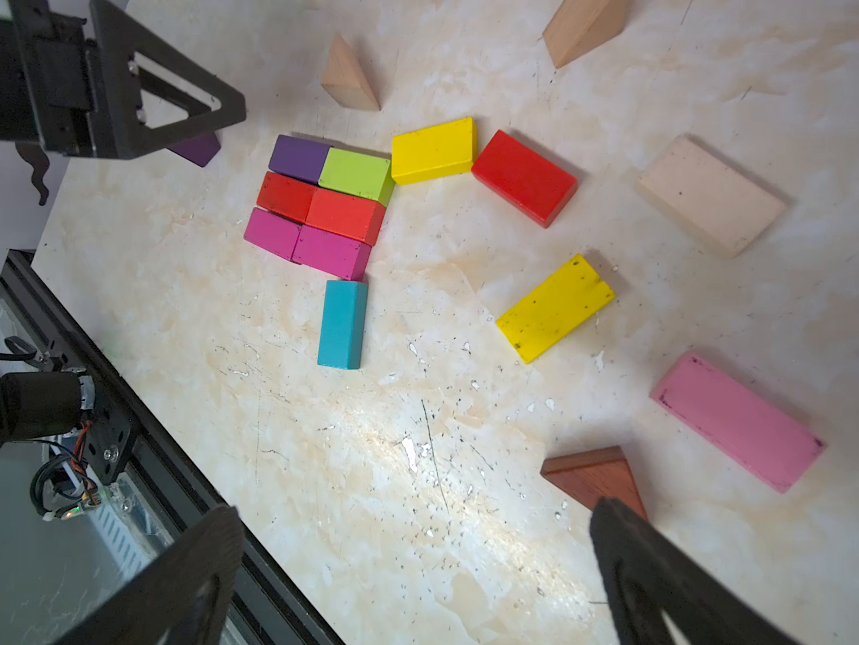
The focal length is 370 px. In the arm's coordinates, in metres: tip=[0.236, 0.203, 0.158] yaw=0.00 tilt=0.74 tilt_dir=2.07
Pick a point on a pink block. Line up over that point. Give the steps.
Pink block: pixel (701, 395)
Where the gripper would land: (512, 442)
Gap right in the image ≈ 0.096 m
Gap up in the image ≈ 0.029 m
Image right, in the arm's axes = (cos(yaw), sin(yaw)) = (cos(0.00), sin(0.00)) = (1.000, 0.000)
Image up, in the arm's axes = (-sin(yaw), cos(yaw)) = (0.000, 1.000)
Move = gap right · image right + gap up · image up = 0.096 · (1.000, 0.000) + 0.029 · (0.000, 1.000) = (0.096, 0.029) m
Goal = tip + move = (0.236, 0.203) + (0.096, 0.029) = (0.332, 0.232) m
Length of the move = √(0.096² + 0.029²) = 0.100 m
Lined up already (within 0.02 m)? 0.100 ≥ 0.02, so no
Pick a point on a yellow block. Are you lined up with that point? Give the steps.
Yellow block: pixel (574, 293)
Where the gripper would land: (512, 442)
Gap right in the image ≈ 0.041 m
Gap up in the image ≈ 0.081 m
Image right, in the arm's axes = (cos(yaw), sin(yaw)) = (cos(0.00), sin(0.00)) = (1.000, 0.000)
Image up, in the arm's axes = (-sin(yaw), cos(yaw)) = (0.000, 1.000)
Move = gap right · image right + gap up · image up = 0.041 · (1.000, 0.000) + 0.081 · (0.000, 1.000) = (0.041, 0.081) m
Goal = tip + move = (0.236, 0.203) + (0.041, 0.081) = (0.277, 0.284) m
Length of the move = √(0.041² + 0.081²) = 0.091 m
Lined up (within 0.02 m)? 0.091 ≥ 0.02, so no
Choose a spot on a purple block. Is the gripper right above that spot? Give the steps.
Purple block: pixel (299, 157)
Where the gripper would land: (512, 442)
Gap right in the image ≈ -0.164 m
Gap up in the image ≈ 0.205 m
Image right, in the arm's axes = (cos(yaw), sin(yaw)) = (cos(0.00), sin(0.00)) = (1.000, 0.000)
Image up, in the arm's axes = (-sin(yaw), cos(yaw)) = (0.000, 1.000)
Move = gap right · image right + gap up · image up = -0.164 · (1.000, 0.000) + 0.205 · (0.000, 1.000) = (-0.164, 0.205) m
Goal = tip + move = (0.236, 0.203) + (-0.164, 0.205) = (0.072, 0.408) m
Length of the move = √((-0.164)² + 0.205²) = 0.263 m
Lined up (within 0.02 m)? 0.263 ≥ 0.02, so no
